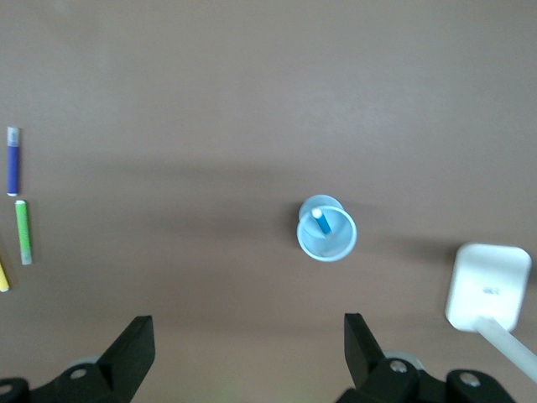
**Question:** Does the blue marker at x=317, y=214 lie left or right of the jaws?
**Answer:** right

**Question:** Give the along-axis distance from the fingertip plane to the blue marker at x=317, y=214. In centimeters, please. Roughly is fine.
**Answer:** 32 centimeters

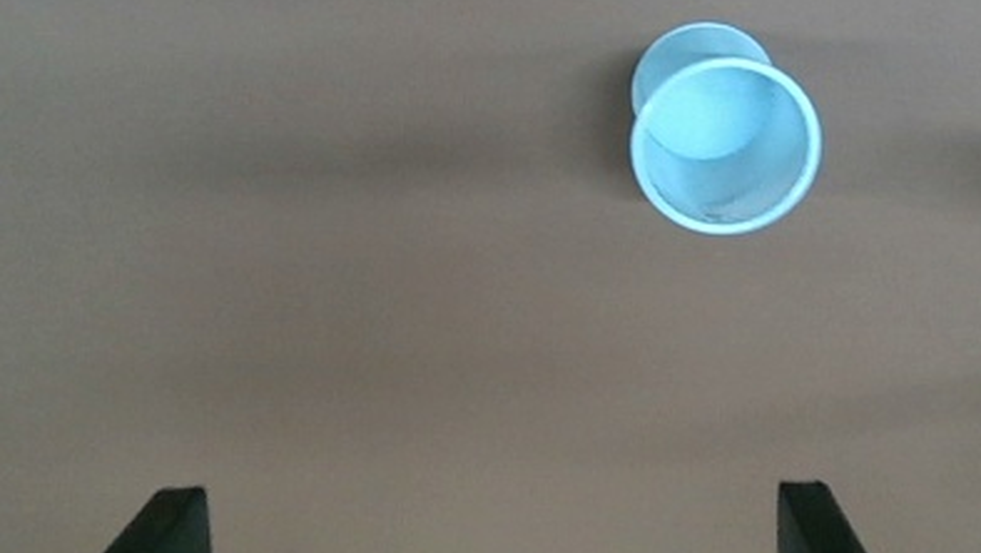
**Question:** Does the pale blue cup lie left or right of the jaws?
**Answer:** right

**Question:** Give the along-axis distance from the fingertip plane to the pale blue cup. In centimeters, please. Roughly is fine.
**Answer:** 39 centimeters

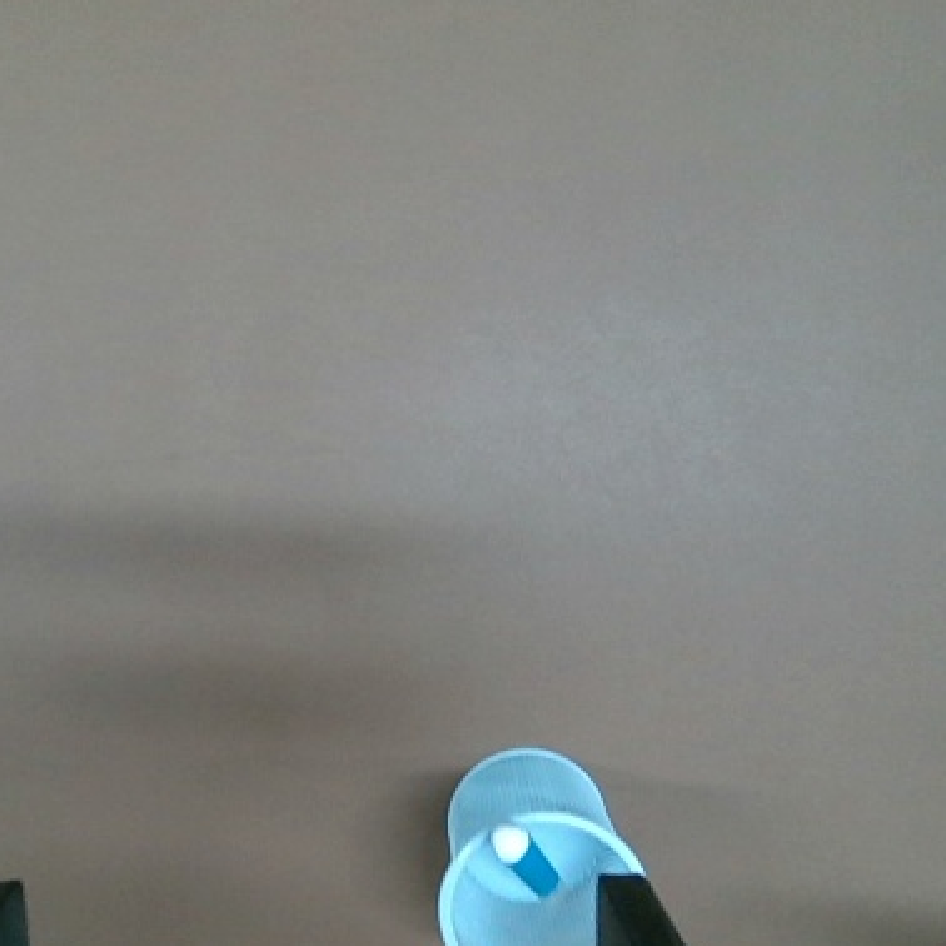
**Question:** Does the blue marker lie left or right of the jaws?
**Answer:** right

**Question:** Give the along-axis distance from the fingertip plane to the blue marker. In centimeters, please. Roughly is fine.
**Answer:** 21 centimeters

